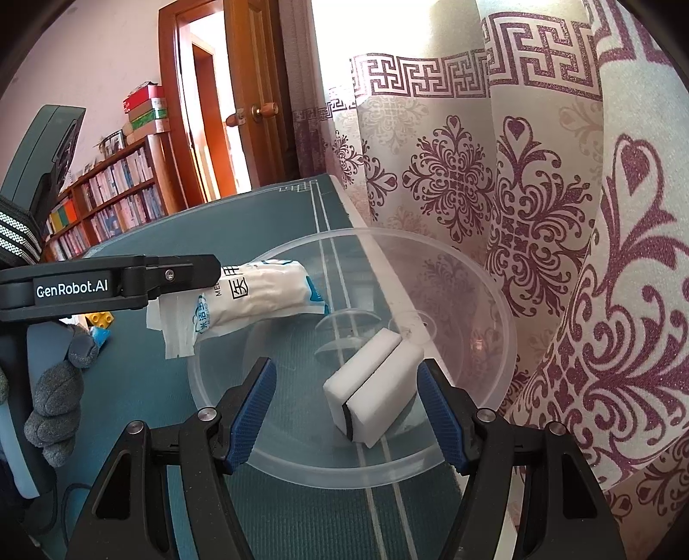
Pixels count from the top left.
Input: Is the white sponge block near [375, 384] further back in the scene than the point at [129, 213]?
Output: no
Input: Are the camera and the point at [330, 342] separated by more than 0.49 metres?
Output: no
Input: The point at [322, 486] is how far from the camera in metres? A rough figure will do. Reply in plain English.
Output: Maybe 0.09 metres.
Input: Does the point at [219, 307] lie beyond 0.33 metres of the camera?
Output: no
Input: What margin of depth does the point at [436, 159] have over the point at [535, 217] in metres? A rough figure will do. Reply in plain English.
Output: By about 0.13 metres.
Input: how far apart the point at [535, 217] and the white sponge block near [375, 384]
In metres, please. A rough figure will do. Reply in plain English.
Output: Roughly 0.13 metres.
Input: Please compute the straight-line distance between the point at [219, 307] and the point at [322, 486]. In metres, please. A rough figure will do. Reply in plain English.
Output: My estimate is 0.11 metres.
Input: Depth to the point at [408, 432], please. In metres, please. A rough figure will do. Reply in plain English.
Output: Approximately 0.14 metres.
